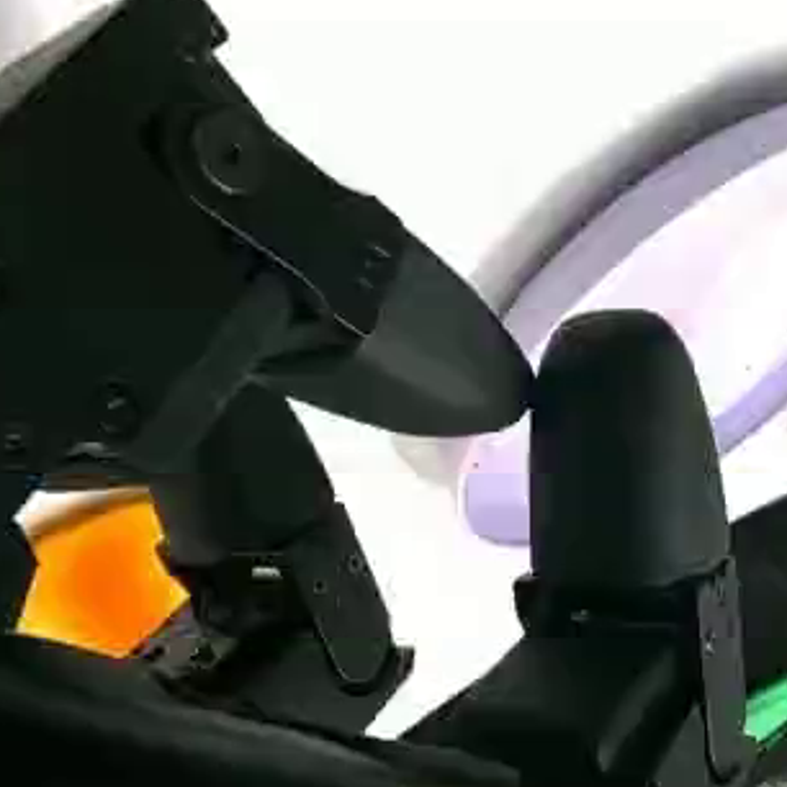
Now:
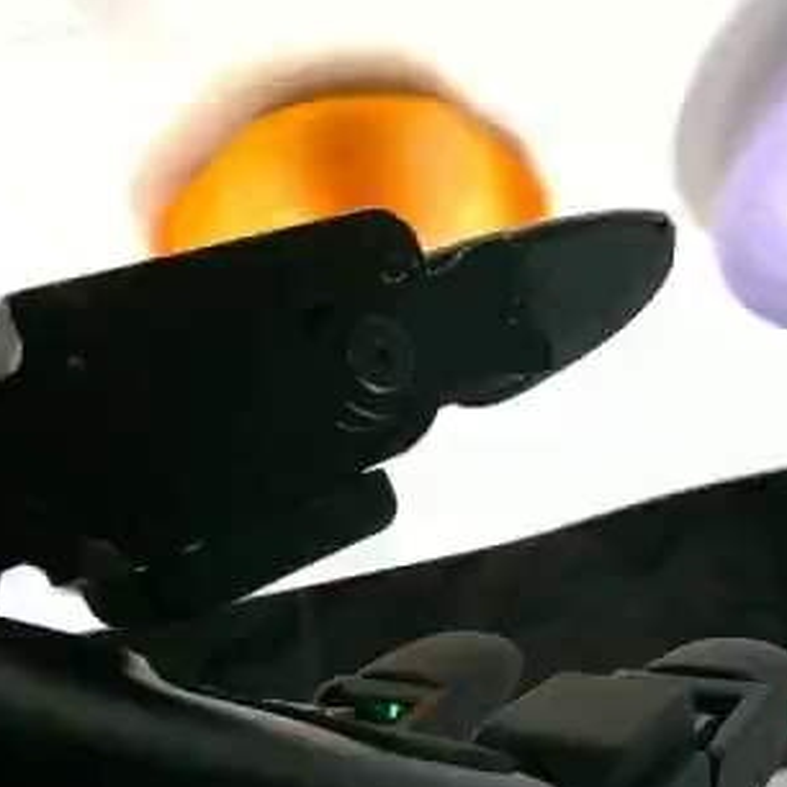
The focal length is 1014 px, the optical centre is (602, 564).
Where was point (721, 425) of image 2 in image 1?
[501, 616]
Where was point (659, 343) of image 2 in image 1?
[427, 581]
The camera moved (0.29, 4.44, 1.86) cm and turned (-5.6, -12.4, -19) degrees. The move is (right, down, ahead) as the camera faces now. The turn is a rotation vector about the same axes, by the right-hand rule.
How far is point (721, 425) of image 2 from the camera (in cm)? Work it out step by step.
Match in image 1: (501, 616)
Lens distortion: small
With the camera's turn undone = (501, 616) rotated by (5.6, 12.4, 19) degrees = (722, 519)
Shift in y = 519 − 425 = 94 px
Pixels from centre = 519 − 564 = -45 px
Depth = (focal length × move down − pixels from centre × move ahead) ÷ shift = (1014 × 4.44 − (-45) × 1.86) ÷ 94 = (4502.16 − (-83.7)) ÷ 94 = 4585.86 ÷ 94 = 48.8 cm
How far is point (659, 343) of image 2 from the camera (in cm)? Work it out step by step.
Match in image 1: (427, 581)
Lens distortion: small
With the camera's turn undone = (427, 581) rotated by (5.6, 12.4, 19) degrees = (664, 462)
Shift in y = 462 − 343 = 119 px
Pixels from centre = 462 − 564 = -102 px
Depth = (focal length × move down − pixels from centre × move ahead) ÷ shift = (1014 × 4.44 − (-102) × 1.86) ÷ 119 = (4502.16 − (-189.72)) ÷ 119 = 4691.88 ÷ 119 = 39.4 cm
